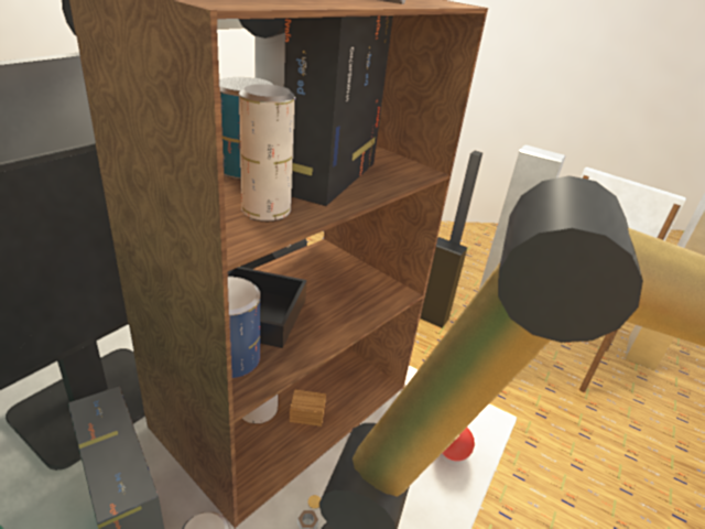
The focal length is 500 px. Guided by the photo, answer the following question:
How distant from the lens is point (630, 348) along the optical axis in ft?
8.052

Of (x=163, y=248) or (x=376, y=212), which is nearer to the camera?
(x=163, y=248)

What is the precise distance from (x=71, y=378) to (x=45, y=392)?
9.3 centimetres

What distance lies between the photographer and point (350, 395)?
0.911m

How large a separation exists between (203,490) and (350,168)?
0.511 metres

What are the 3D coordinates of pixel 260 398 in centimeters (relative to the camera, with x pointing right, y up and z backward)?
(-11.2, -16.3, -61.0)

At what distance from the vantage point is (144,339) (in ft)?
2.217

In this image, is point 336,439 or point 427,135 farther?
point 336,439

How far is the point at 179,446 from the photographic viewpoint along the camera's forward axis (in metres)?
0.737

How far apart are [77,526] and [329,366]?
18.33 inches

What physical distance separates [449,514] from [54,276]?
0.661 meters

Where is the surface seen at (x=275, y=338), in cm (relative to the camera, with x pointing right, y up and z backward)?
(-10.4, -10.1, -68.1)

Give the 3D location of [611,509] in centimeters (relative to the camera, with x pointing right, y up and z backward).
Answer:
(92.7, -87.6, -178.7)

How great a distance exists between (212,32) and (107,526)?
17.98 inches

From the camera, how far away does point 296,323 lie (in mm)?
735

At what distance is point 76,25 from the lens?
49.1 centimetres

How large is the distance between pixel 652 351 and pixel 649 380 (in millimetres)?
142

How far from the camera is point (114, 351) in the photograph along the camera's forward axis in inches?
36.92

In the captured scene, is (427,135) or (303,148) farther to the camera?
(427,135)

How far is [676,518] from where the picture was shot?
1784 mm

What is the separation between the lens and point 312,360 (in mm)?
673

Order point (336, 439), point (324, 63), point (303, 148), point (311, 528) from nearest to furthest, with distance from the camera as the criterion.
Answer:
1. point (324, 63)
2. point (303, 148)
3. point (311, 528)
4. point (336, 439)

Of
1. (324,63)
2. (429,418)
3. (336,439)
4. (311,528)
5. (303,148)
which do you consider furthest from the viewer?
(336,439)
